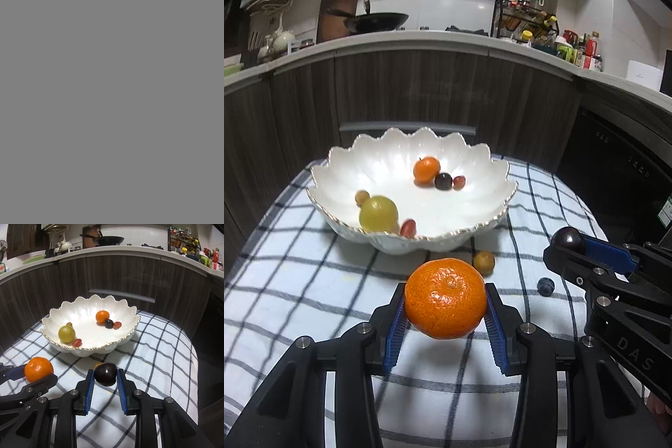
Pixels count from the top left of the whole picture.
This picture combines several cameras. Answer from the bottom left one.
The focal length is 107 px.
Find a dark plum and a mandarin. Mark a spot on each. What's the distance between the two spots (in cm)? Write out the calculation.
Dark plum: at (106, 374), depth ~ 10.7 cm
Mandarin: at (39, 369), depth ~ 11.4 cm
Gap in the image plane ~ 8.5 cm
Depth gap = 11.4 - 10.7 = 0.7 cm
Distance = sqrt(gap in the image plane**2 + depth gap**2) = sqrt(8.5**2 + 0.7**2) = 8.5 cm
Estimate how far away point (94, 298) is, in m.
0.390
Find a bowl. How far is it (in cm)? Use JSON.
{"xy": [126, 310], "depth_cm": 33.6}
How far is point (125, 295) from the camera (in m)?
0.771
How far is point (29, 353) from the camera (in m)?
0.269
